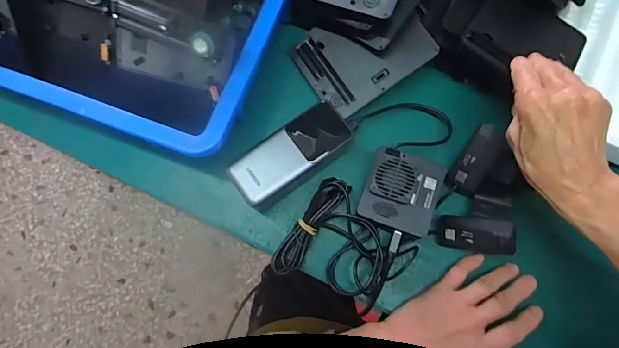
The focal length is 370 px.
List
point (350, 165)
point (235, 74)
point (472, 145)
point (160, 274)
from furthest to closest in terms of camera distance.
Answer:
1. point (160, 274)
2. point (350, 165)
3. point (472, 145)
4. point (235, 74)

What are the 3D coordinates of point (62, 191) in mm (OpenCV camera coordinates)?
(-818, 59, 1223)

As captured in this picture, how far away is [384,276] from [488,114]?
0.206 meters

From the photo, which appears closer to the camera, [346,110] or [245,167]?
[245,167]

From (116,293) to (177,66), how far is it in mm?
1029

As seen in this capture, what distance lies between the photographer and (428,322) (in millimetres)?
356

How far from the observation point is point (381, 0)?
0.348 m

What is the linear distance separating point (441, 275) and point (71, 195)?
1241 millimetres

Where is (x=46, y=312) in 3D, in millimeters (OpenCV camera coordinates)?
(-818, 429, 1146)

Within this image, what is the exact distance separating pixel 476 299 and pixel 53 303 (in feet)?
4.191

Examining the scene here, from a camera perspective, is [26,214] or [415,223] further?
[26,214]

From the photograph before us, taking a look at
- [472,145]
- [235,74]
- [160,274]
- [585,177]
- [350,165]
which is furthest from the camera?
[160,274]

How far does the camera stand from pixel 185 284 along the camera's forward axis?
3.769ft

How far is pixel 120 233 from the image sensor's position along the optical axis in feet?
3.886

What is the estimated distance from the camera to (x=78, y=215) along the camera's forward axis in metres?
1.204

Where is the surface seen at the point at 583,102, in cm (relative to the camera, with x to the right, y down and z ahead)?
(20.8, -5.4, 28.1)

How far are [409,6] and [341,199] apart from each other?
212mm

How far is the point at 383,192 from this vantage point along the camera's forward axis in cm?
35.4

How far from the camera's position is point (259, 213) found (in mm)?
410

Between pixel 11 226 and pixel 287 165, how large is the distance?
4.198 ft

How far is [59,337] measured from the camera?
1127 mm

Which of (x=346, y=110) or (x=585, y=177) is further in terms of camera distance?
(x=346, y=110)

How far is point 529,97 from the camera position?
11.53 inches
